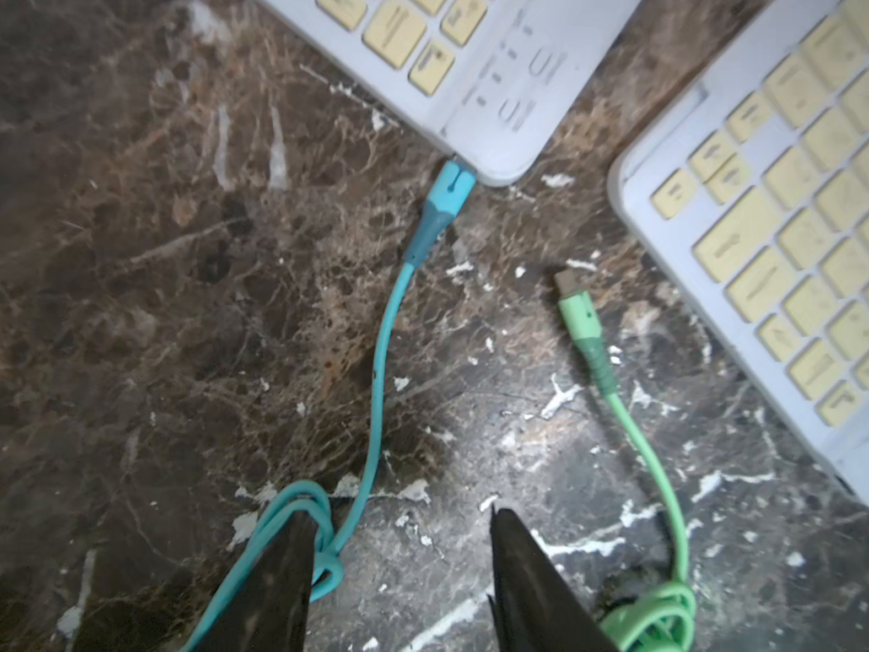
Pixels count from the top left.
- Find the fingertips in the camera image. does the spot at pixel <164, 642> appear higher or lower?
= lower
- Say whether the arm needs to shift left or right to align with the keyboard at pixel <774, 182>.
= right
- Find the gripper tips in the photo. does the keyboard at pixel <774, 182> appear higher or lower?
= higher
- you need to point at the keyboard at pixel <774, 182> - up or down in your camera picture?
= up
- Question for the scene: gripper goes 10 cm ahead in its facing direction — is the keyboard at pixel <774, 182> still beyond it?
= no
